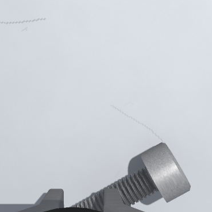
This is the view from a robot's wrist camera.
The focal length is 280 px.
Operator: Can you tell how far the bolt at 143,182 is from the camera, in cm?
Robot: About 15.6cm from the camera.
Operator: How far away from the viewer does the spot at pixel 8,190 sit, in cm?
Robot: That's 17.6cm.
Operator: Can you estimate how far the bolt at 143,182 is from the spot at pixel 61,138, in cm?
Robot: Just about 5.5cm.
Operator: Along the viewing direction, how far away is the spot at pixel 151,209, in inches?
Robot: The spot at pixel 151,209 sits about 7.1in away.
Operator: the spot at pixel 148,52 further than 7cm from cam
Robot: yes
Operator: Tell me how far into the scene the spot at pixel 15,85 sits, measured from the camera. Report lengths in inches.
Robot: The depth is 6.5in.
